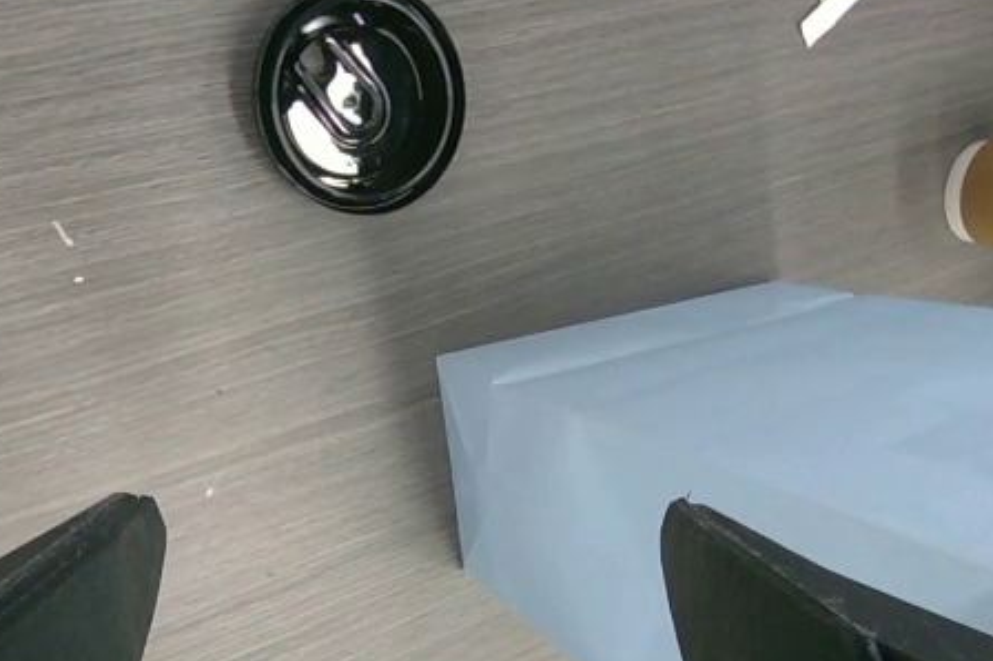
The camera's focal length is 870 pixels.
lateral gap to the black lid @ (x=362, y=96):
Left by 2 centimeters.
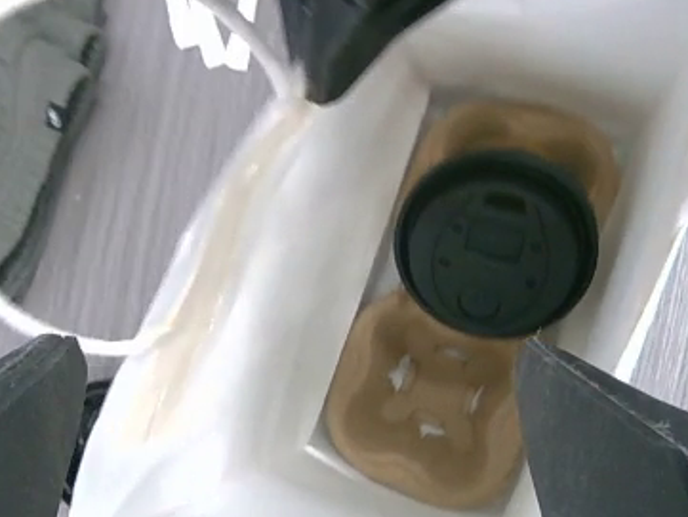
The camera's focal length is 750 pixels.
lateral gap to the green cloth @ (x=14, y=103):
Left by 19 centimeters.
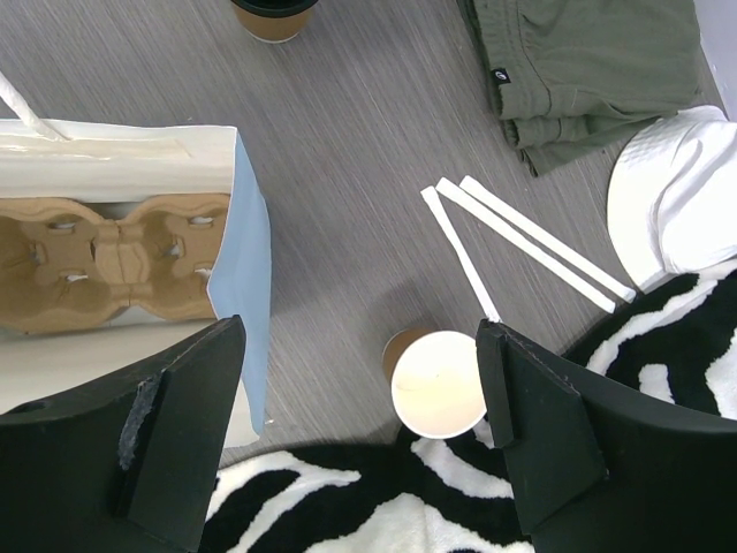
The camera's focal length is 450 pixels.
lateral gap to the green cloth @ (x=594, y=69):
Right by 21 centimeters.
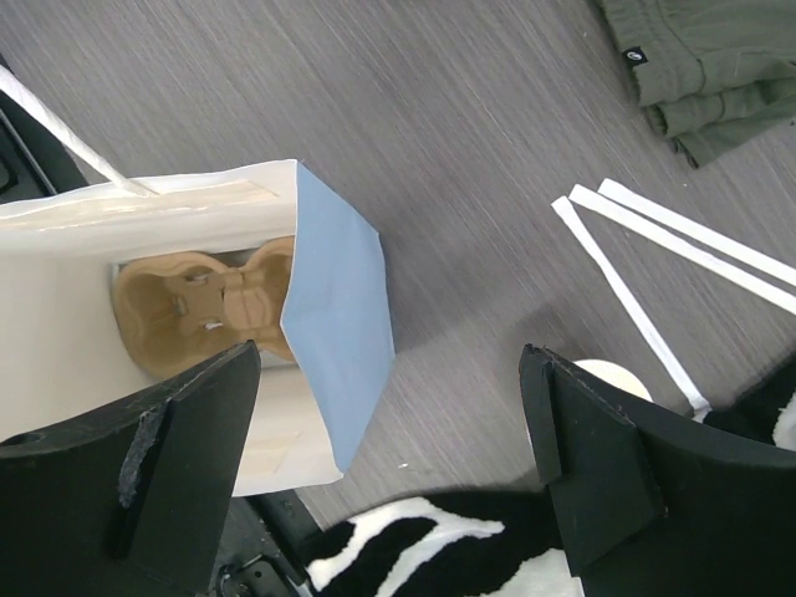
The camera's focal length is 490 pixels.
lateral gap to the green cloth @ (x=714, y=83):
Right by 24 centimeters.
